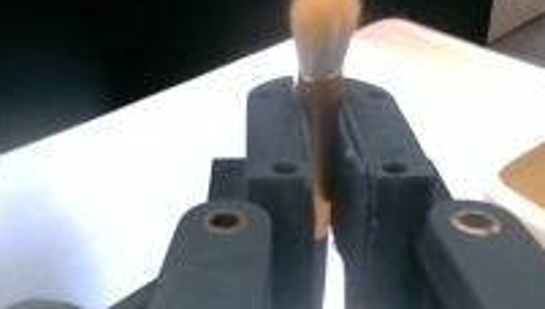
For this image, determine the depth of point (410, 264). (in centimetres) 8.2 cm
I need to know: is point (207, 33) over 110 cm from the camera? Yes
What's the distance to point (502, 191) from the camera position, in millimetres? 228 mm
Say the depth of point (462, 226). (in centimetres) 7.1 cm
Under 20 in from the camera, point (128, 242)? Yes
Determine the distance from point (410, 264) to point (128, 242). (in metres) 0.350 m
